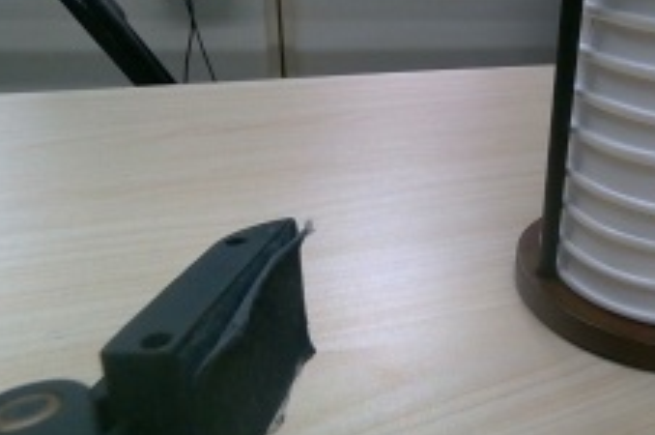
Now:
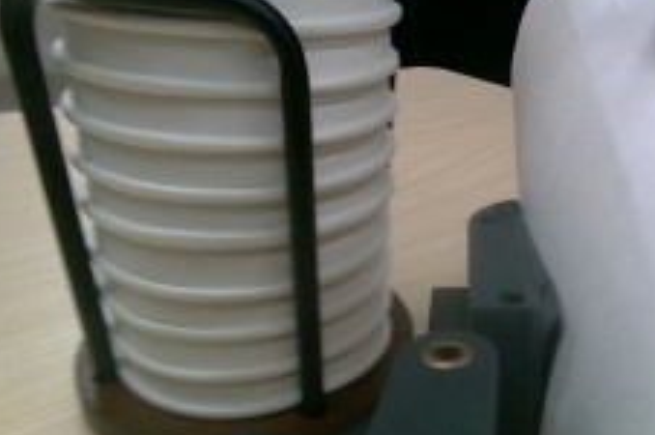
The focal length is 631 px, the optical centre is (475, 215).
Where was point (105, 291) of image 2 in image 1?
[568, 202]
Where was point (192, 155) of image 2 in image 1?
out of view
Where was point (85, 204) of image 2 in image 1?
[575, 127]
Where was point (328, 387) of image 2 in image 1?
out of view
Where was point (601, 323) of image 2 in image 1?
out of view
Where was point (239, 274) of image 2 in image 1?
out of view
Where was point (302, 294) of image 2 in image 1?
out of view
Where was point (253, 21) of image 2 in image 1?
out of view
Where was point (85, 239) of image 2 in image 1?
[565, 157]
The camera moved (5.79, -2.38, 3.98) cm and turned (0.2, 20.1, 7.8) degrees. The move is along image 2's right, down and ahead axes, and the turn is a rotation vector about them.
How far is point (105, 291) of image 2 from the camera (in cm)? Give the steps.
In image 1: (568, 202)
Lens distortion: small
Without the rotation = (568, 202) rotated by (-0.2, -20.1, -7.8) degrees = (342, 207)
Parallax in x = 342 − 105 = 237 px
Pixels from centre = 342 − 475 = -133 px
Depth = (focal length × move right − pixels from centre × move ahead) / parallax = (631 × 5.79 − (-133) × 3.98) / 237 = (3653.49 − (-529.34)) / 237 = 4182.83 / 237 = 17.6 cm
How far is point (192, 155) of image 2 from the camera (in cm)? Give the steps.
In image 1: out of view, so can't triangulate
Estimated depth ≈ 14.4 cm
